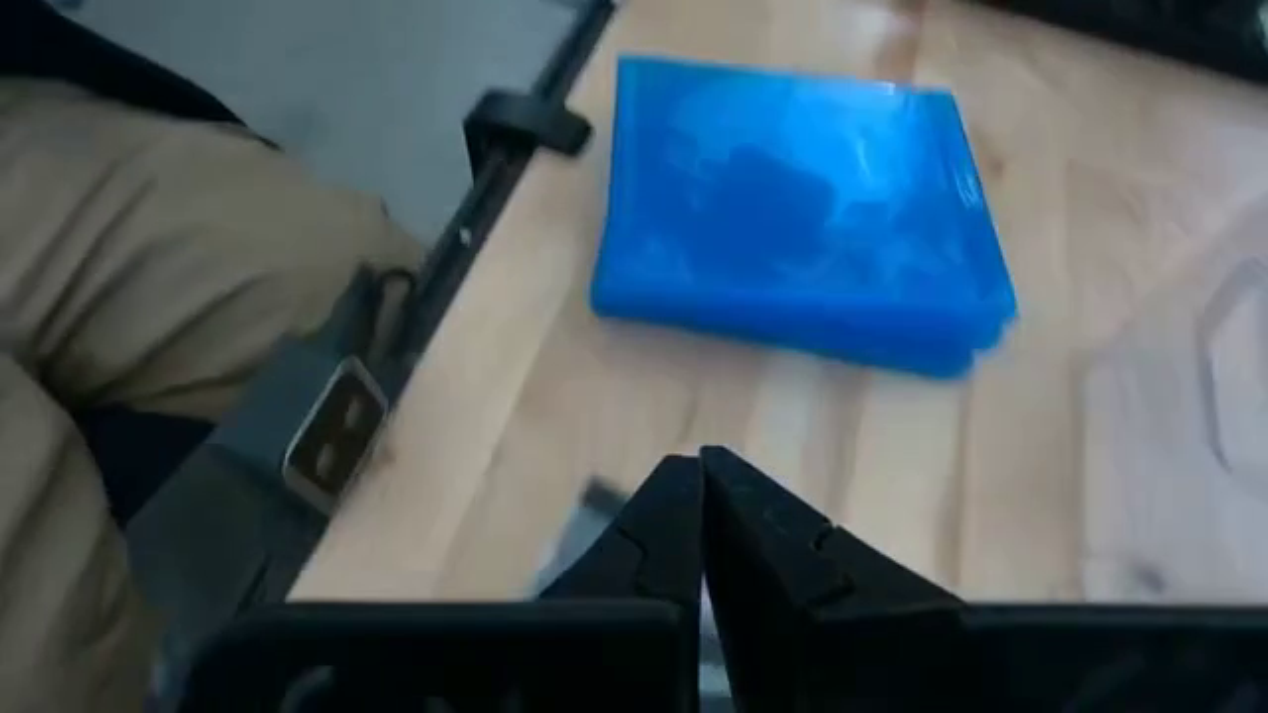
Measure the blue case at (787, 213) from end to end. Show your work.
Physical size ≈ 16.9 cm
Endpoints: (611, 191), (998, 240)
Size in pixels = √((998 - 611)² + (240 - 191)²) = 390 px
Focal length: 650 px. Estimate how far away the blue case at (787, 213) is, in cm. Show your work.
Distance from the camera = focal length · physical size / size in pixels = 650 · 16.9 / 390 = 28.2 cm
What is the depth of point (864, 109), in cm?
31.2
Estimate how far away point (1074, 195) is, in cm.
35.9
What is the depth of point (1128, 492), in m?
0.280
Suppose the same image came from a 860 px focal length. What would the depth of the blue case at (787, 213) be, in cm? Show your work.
Distance from the camera = focal length · physical size / size in pixels = 860 · 16.9 / 390 = 37.3 cm
